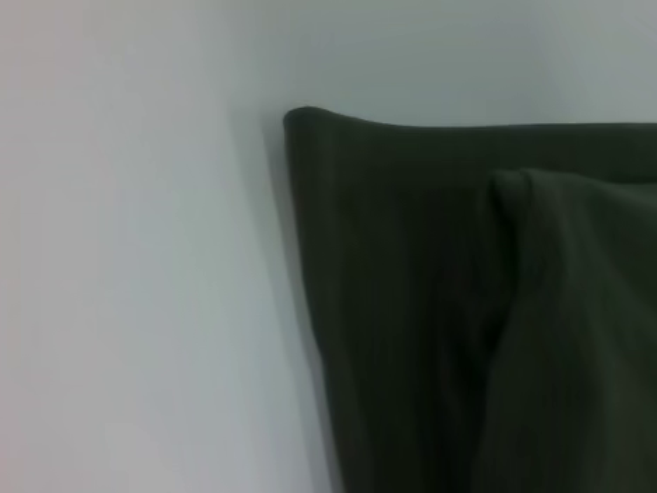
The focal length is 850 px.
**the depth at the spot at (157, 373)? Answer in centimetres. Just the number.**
18.7

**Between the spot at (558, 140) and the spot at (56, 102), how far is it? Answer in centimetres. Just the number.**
14.1

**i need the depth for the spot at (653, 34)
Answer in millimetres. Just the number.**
297

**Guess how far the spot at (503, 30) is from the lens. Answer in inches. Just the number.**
10.5

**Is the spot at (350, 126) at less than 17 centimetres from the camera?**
No

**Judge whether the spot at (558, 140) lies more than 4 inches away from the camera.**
Yes

